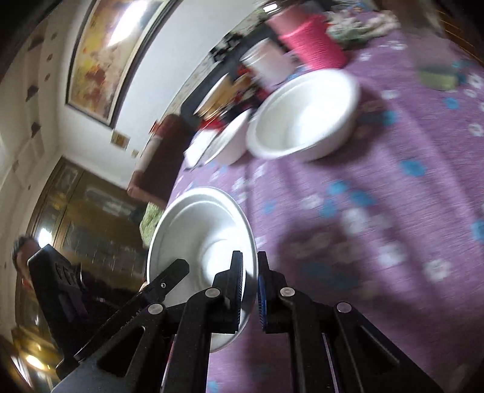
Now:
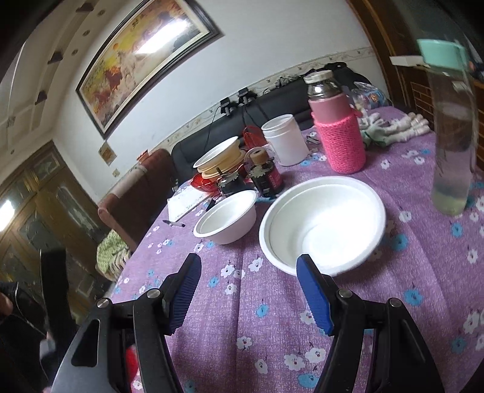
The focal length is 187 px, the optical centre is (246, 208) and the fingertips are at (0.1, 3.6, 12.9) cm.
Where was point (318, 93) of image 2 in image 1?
[273, 9]
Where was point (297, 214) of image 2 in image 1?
[284, 114]
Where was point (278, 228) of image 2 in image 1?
[269, 129]
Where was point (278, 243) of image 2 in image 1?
[271, 140]
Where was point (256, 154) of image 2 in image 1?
[238, 79]
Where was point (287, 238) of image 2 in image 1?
[280, 136]
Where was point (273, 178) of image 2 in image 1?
[263, 95]
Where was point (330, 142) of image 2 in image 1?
[300, 49]
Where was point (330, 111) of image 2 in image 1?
[288, 21]
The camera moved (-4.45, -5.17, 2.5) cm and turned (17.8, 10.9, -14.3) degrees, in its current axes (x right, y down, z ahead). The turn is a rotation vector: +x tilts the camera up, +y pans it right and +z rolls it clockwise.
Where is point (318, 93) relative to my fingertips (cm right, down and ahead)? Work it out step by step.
In image 1: (273, 9)
Lens distortion: too large to triangulate
Depth ≈ 23.7 cm
Right of the camera ≈ 11.2 cm
Down from the camera ≈ -18.0 cm
Offset = (right, down, depth) - fingertips = (11.2, -18.0, 23.7) - (0.1, 3.6, 12.9) = (11.1, -21.6, 10.8) cm
If I closed now, would that point be between the fingertips? no
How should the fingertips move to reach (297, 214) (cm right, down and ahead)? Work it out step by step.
In image 1: (284, 114)
Lens distortion: too large to triangulate
Depth ≈ 25.8 cm
Right of the camera ≈ 7.2 cm
Down from the camera ≈ 0.8 cm
Offset = (right, down, depth) - fingertips = (7.2, 0.8, 25.8) - (0.1, 3.6, 12.9) = (7.1, -2.8, 12.9) cm
If I closed now, would that point be between the fingertips? no
